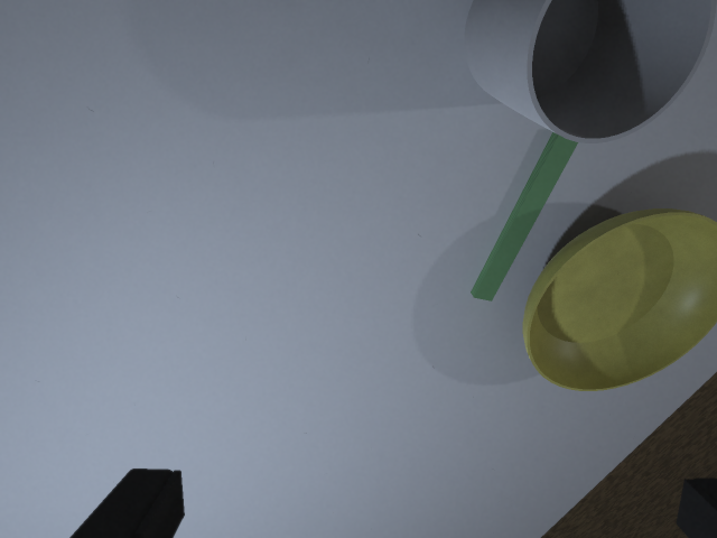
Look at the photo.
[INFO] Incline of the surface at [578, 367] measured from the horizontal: 53°
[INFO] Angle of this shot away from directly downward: 32°
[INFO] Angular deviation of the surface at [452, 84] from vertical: 90°
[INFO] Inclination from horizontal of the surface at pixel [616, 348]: 42°
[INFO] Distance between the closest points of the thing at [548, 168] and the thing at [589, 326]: 0.019 meters
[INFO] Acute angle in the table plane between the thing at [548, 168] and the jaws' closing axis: 73°
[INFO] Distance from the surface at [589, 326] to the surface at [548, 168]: 0.142 meters
